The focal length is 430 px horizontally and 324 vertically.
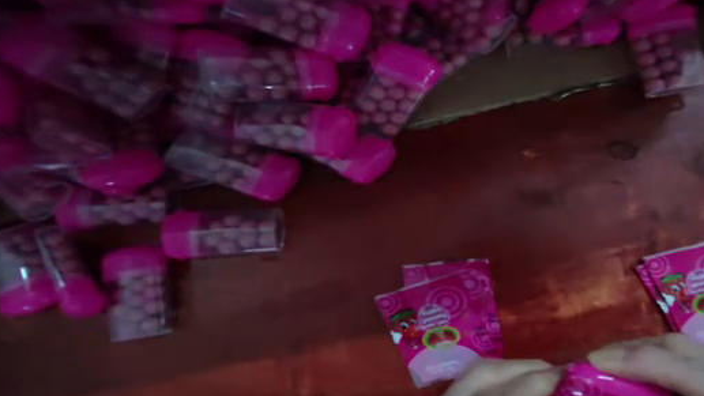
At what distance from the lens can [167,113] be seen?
279mm

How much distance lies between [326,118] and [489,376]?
0.602 ft

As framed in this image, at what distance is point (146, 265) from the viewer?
291mm

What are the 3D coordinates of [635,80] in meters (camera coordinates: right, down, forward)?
(0.172, -0.096, 0.228)

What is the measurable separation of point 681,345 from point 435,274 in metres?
0.13

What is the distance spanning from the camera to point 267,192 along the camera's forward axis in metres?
0.28

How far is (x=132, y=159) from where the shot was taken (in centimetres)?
27.1

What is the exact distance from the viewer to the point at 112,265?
0.30 m

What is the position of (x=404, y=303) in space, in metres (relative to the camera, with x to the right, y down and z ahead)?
(0.031, 0.080, 0.248)

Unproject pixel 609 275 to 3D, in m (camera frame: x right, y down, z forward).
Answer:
(0.145, 0.059, 0.217)

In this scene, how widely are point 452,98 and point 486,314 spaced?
174 mm

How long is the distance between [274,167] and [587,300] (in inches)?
8.24

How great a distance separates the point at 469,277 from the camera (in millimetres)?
241

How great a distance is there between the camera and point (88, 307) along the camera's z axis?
0.29m

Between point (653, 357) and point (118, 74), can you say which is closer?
point (653, 357)

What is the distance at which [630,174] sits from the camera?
0.22 m

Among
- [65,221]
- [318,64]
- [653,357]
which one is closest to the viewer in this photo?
[653,357]

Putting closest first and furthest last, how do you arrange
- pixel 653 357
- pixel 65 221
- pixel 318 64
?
pixel 653 357 < pixel 318 64 < pixel 65 221

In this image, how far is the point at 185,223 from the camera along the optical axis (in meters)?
0.28

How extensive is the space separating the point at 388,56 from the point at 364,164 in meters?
0.08

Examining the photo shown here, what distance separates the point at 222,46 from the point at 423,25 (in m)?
0.12

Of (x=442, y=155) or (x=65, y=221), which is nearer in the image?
(x=442, y=155)
